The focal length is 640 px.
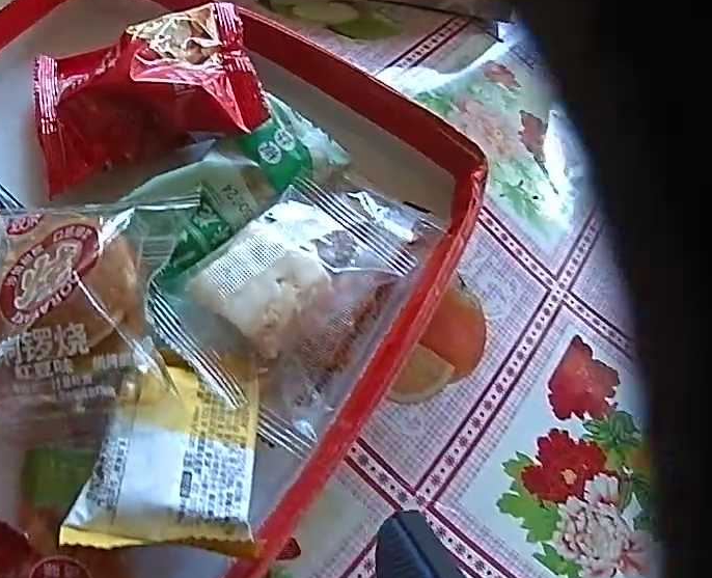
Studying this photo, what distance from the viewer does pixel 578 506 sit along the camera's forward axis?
218 mm

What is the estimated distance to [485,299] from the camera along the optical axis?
255 millimetres

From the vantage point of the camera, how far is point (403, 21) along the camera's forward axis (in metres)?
0.325

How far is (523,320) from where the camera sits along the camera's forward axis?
0.843 feet

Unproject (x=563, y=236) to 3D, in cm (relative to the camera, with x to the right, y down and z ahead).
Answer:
(9.9, -2.6, 29.0)

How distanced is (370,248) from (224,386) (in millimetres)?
72

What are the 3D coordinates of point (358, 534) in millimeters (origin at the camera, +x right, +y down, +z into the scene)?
(4, 77, 194)

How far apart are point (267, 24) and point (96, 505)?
19.1 centimetres

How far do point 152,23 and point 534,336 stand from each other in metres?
0.187

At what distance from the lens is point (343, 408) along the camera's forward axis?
7.52 inches

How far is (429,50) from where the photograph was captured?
314 millimetres

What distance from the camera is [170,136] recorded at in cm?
20.3

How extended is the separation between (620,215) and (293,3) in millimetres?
200

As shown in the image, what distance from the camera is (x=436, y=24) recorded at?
33.0cm

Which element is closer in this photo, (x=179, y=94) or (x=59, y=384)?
(x=59, y=384)

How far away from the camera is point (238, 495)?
15.2 cm

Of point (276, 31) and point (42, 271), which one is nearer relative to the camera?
point (42, 271)

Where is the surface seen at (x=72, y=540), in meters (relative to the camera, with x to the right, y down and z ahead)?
(-0.064, 0.058, 0.129)

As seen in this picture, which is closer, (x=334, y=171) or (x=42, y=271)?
(x=42, y=271)

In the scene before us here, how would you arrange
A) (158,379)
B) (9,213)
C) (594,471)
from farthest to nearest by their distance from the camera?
(594,471), (9,213), (158,379)

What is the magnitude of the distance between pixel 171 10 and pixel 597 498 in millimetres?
259

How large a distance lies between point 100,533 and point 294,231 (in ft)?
0.336

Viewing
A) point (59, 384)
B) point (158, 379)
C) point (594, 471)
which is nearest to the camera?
point (59, 384)
